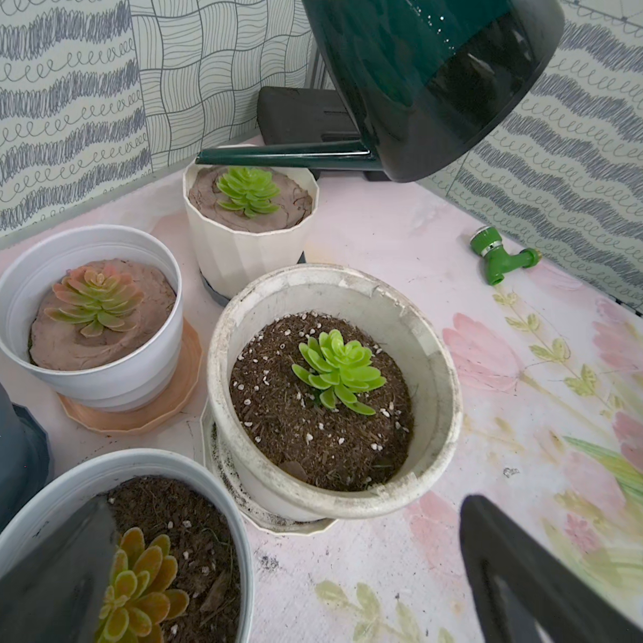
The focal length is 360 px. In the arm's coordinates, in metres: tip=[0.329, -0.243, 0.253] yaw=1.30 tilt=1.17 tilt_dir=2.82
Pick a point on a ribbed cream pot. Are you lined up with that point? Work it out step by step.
Ribbed cream pot: at (248, 251)
Where the gripper would land if it went straight down: (256, 597)
Gap right in the picture ≈ -0.023 m
Gap up in the picture ≈ 0.231 m
Picture right, in the arm's axes = (cos(yaw), sin(yaw)) = (cos(1.30), sin(1.30)) = (0.267, 0.964)
Picture up, in the arm's axes = (-sin(yaw), cos(yaw)) = (-0.964, 0.267)
Move = gap right · picture right + gap up · picture up = -0.023 · (0.267, 0.964) + 0.231 · (-0.964, 0.267) = (-0.229, 0.040) m
Target = tip + move = (0.329, -0.243) + (-0.229, 0.040) = (0.100, -0.203) m
Length of the move = √((-0.229)² + 0.040²) = 0.232 m
Lined up (within 0.02 m)? 0.232 ≥ 0.02, so no
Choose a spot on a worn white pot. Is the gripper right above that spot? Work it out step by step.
Worn white pot: at (336, 277)
Where the gripper would land if it went straight down: (256, 597)
Gap right in the picture ≈ 0.049 m
Gap up in the picture ≈ 0.181 m
Picture right, in the arm's axes = (cos(yaw), sin(yaw)) = (cos(1.30), sin(1.30)) = (0.267, 0.964)
Picture up, in the arm's axes = (-sin(yaw), cos(yaw)) = (-0.964, 0.267)
Move = gap right · picture right + gap up · picture up = 0.049 · (0.267, 0.964) + 0.181 · (-0.964, 0.267) = (-0.161, 0.096) m
Target = tip + move = (0.329, -0.243) + (-0.161, 0.096) = (0.168, -0.147) m
Length of the move = √((-0.161)² + 0.096²) = 0.187 m
Lined up (within 0.02 m)? 0.187 ≥ 0.02, so no
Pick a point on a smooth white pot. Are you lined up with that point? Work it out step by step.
Smooth white pot: at (91, 378)
Where the gripper would land if it went straight down: (256, 597)
Gap right in the picture ≈ -0.116 m
Gap up in the picture ≈ 0.099 m
Picture right, in the arm's axes = (cos(yaw), sin(yaw)) = (cos(1.30), sin(1.30)) = (0.267, 0.964)
Picture up, in the arm's axes = (-sin(yaw), cos(yaw)) = (-0.964, 0.267)
Move = gap right · picture right + gap up · picture up = -0.116 · (0.267, 0.964) + 0.099 · (-0.964, 0.267) = (-0.126, -0.085) m
Target = tip + move = (0.329, -0.243) + (-0.126, -0.085) = (0.203, -0.328) m
Length of the move = √((-0.126)² + (-0.085)²) = 0.152 m
Lined up (within 0.02 m)? 0.152 ≥ 0.02, so no
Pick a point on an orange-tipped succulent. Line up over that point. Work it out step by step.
Orange-tipped succulent: at (142, 580)
Where the gripper would land if it went straight down: (256, 597)
Gap right in the picture ≈ -0.060 m
Gap up in the picture ≈ -0.002 m
Picture right, in the arm's axes = (cos(yaw), sin(yaw)) = (cos(1.30), sin(1.30)) = (0.267, 0.964)
Picture up, in the arm's axes = (-sin(yaw), cos(yaw)) = (-0.964, 0.267)
Move = gap right · picture right + gap up · picture up = -0.060 · (0.267, 0.964) + (-0.002) · (-0.964, 0.267) = (-0.014, -0.058) m
Target = tip + move = (0.329, -0.243) + (-0.014, -0.058) = (0.315, -0.301) m
Length of the move = √((-0.014)² + (-0.058)²) = 0.060 m
Lined up to begin with (within 0.02 m)? 0.060 ≥ 0.02, so no
